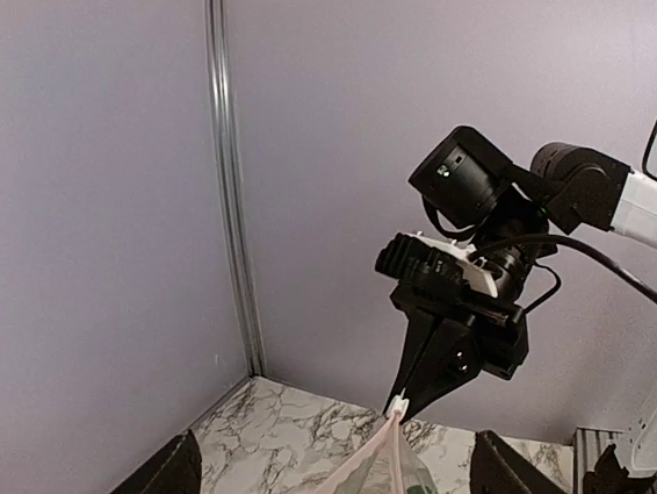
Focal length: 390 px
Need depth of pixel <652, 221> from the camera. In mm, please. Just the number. 248
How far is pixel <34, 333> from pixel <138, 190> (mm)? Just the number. 287
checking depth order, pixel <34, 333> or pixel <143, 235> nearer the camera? pixel <34, 333>
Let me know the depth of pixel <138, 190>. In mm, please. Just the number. 599
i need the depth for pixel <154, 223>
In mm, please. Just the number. 637
